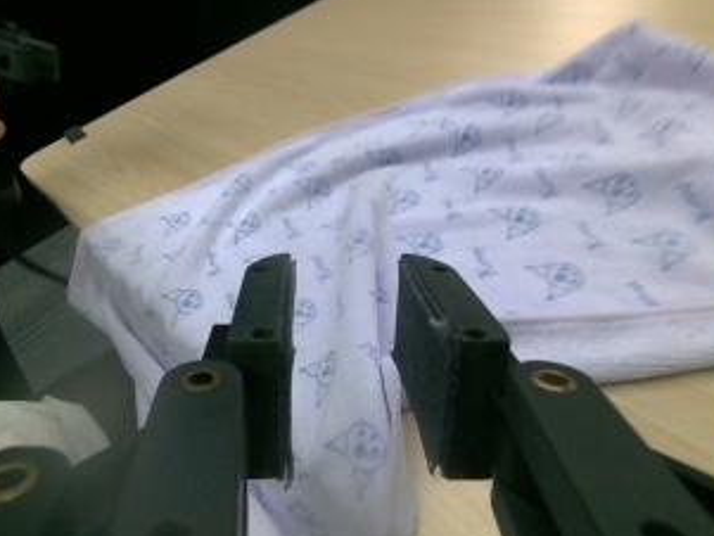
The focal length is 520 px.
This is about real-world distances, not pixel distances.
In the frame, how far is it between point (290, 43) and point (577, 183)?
0.444m

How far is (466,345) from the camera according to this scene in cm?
7.5

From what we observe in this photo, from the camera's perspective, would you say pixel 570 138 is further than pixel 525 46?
No

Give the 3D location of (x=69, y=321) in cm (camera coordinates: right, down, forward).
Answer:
(-87.1, 16.3, 147.2)

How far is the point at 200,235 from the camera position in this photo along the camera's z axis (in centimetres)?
38.1

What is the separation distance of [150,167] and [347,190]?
225 mm

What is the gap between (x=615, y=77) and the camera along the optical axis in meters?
0.436

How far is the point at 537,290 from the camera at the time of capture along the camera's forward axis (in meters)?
0.295

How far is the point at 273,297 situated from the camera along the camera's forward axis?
0.091 meters

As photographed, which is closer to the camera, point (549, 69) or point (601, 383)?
point (601, 383)

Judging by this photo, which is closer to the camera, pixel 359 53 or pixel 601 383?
pixel 601 383

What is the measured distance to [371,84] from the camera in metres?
0.525

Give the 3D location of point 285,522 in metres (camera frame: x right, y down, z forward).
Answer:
(-0.032, 0.115, 0.229)

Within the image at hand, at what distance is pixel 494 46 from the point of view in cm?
52.9

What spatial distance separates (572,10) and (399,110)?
24.4 cm

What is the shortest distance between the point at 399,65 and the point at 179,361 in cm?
38.8

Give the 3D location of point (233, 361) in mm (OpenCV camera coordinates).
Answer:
(-19, 14, 77)

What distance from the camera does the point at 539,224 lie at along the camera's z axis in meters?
0.332

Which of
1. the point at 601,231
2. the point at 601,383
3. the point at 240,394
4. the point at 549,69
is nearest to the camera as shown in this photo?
the point at 240,394

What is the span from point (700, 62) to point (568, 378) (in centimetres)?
42.7

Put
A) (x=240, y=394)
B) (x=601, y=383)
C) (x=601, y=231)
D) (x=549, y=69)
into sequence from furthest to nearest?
(x=549, y=69), (x=601, y=231), (x=601, y=383), (x=240, y=394)

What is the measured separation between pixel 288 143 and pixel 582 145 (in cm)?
23.0

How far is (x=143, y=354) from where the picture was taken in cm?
33.4
